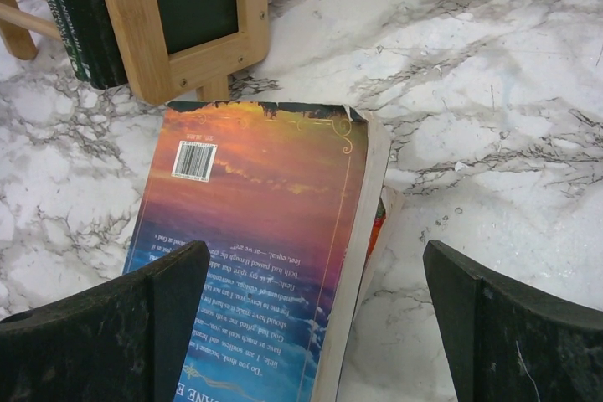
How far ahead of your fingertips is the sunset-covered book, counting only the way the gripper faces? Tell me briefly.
5.1cm more.
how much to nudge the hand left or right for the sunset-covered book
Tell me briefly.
2.8cm to the left, roughly.
